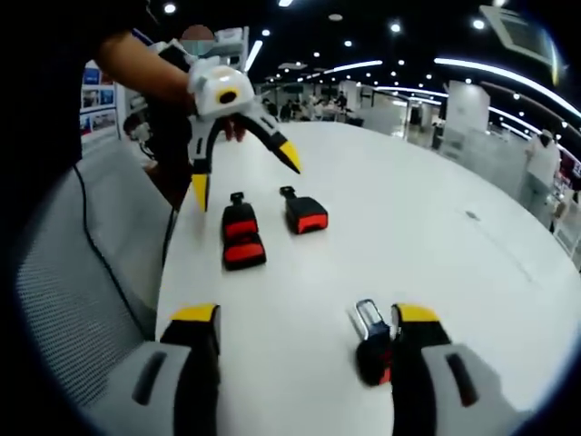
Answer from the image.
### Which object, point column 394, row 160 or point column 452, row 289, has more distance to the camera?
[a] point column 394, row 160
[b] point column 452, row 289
a

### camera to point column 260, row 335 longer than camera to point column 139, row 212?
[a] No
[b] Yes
a

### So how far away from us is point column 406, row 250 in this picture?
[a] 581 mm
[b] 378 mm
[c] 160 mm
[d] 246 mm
d

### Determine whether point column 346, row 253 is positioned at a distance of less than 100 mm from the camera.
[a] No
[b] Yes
a

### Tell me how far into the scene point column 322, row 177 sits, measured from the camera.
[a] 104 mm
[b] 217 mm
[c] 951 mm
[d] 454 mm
d

